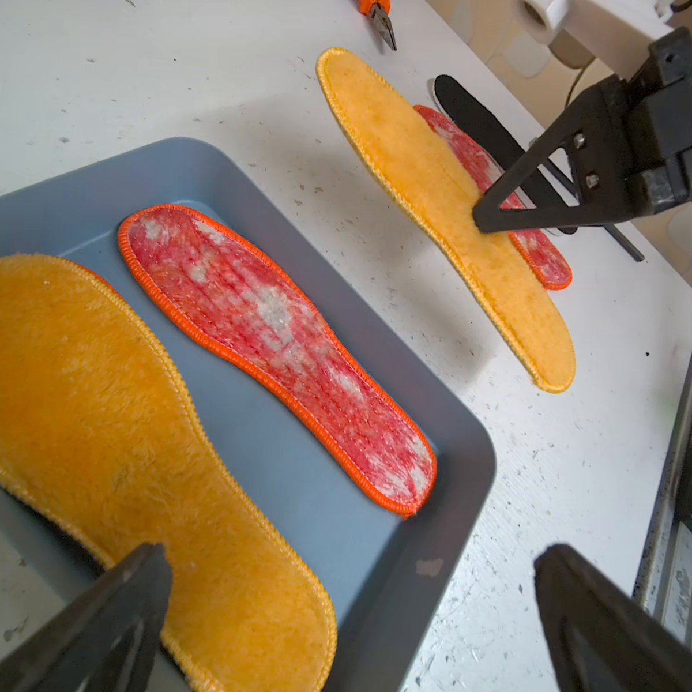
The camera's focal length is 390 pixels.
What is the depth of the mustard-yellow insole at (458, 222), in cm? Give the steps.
Real size: about 23.6 cm
Edge pixels: (325, 51), (574, 371)
Size in pixels = sqrt((574 - 325)^2 + (371 - 51)^2) = 405 px
Distance = focal length * real size / size in pixels = 390 * 23.6 / 405 = 22.7 cm
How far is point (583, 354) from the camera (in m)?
0.368
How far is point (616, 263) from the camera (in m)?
0.466
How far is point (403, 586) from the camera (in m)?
0.202
